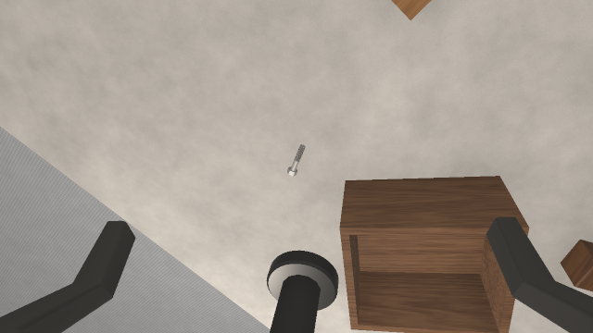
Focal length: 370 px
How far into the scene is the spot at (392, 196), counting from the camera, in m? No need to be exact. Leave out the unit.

0.35

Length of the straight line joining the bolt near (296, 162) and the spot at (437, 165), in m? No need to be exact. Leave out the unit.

0.14

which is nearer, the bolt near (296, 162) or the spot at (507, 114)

spot at (507, 114)

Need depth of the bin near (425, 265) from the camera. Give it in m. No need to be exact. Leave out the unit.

0.43

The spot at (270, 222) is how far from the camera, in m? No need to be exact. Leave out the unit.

0.44

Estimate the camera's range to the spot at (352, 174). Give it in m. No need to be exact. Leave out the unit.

0.39

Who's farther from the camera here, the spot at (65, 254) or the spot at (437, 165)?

spot at (65, 254)

